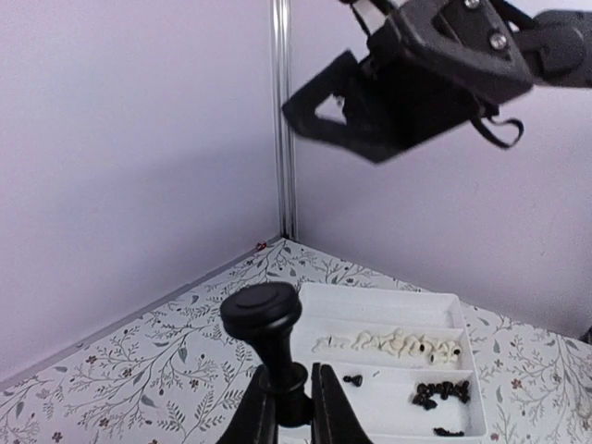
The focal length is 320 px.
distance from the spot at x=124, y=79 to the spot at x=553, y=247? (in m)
Roughly 0.758 m in a straight line.
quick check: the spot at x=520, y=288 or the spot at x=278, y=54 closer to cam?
the spot at x=520, y=288
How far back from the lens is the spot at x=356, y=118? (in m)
Maybe 0.151 m.
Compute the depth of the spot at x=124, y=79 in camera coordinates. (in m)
The spot at x=124, y=79 sits about 0.412 m away.
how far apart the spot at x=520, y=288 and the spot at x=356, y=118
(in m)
Around 0.531 m, point to point.
